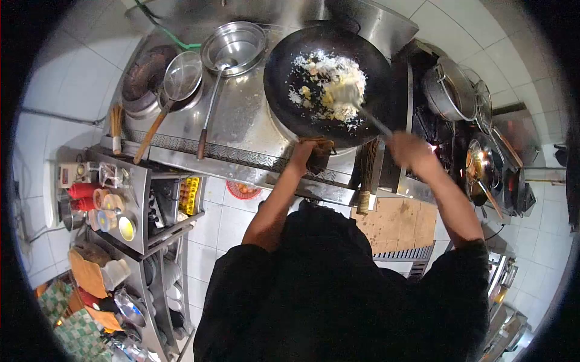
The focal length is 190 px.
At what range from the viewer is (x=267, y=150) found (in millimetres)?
693

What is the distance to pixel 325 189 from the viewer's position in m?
0.69

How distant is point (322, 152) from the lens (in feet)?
1.66

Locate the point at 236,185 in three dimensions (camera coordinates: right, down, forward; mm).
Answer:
(-411, 25, 1228)

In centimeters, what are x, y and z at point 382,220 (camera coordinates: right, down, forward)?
(73.0, 32.5, 145.2)

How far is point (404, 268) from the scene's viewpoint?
1456 mm

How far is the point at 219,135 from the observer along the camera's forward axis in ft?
2.25

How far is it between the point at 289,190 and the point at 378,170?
0.43 meters

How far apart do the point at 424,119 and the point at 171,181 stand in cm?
131.7

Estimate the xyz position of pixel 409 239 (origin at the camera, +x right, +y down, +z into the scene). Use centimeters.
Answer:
(105.9, 53.9, 146.9)

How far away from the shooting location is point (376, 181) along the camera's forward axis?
69.1 cm

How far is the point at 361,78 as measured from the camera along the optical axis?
1.995 feet

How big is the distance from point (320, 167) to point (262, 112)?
0.35 m

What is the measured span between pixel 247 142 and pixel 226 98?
0.715 feet

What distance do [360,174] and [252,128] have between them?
457 mm

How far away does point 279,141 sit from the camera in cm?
70.2

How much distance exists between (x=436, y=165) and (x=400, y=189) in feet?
1.36

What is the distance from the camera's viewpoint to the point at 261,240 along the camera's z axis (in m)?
0.39
